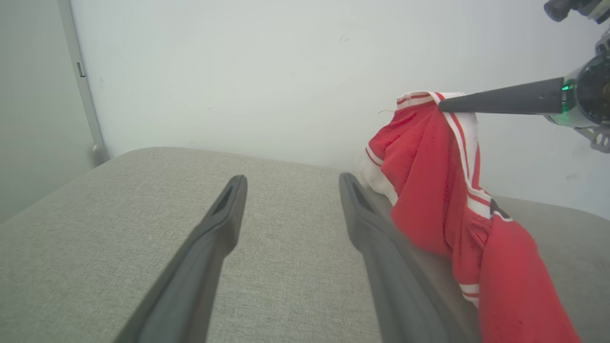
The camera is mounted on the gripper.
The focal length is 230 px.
The spot at pixel x=446, y=118 appears at a camera distance of 8.1 inches.
From where the picture was taken, the spot at pixel x=77, y=85 is about 22.8 inches away.
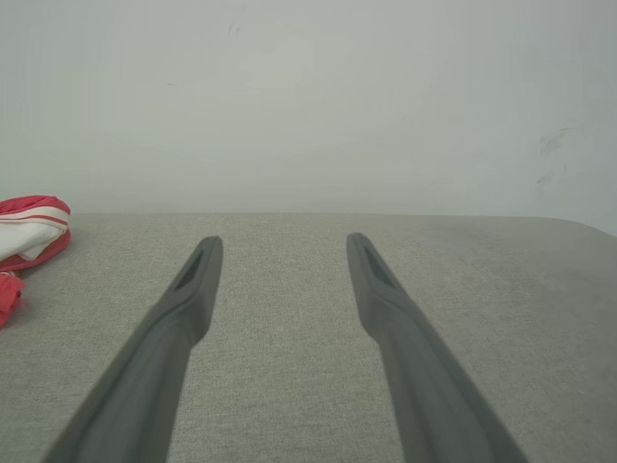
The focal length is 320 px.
The spot at pixel x=121, y=132 appears at a camera distance of 20.9 inches.
From where the picture was taken, the spot at pixel x=31, y=256 is about 11.3 inches away.
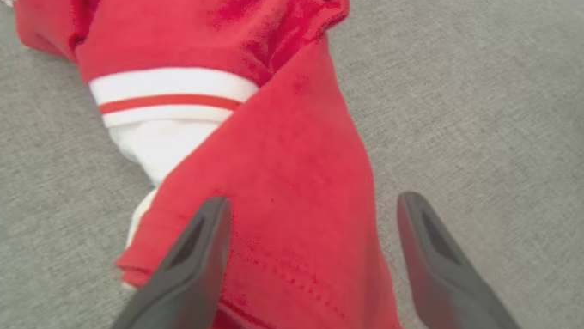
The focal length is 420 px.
The crumpled shirt near x=269, y=163 appears at a camera distance of 5.1 inches.
From where the picture was taken, the spot at pixel x=300, y=121 is about 5.5 inches away.
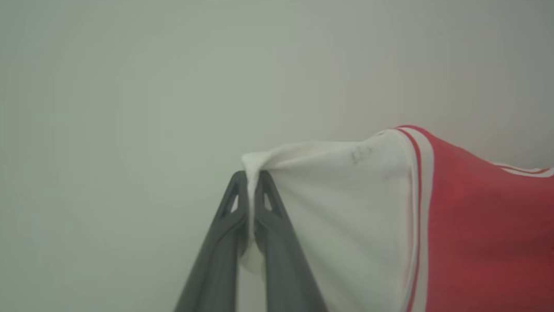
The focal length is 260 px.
The spot at pixel x=275, y=27 appears at a camera distance of 10.2 inches.
From where the picture was taken, the spot at pixel x=64, y=86 is about 8.8 inches away.
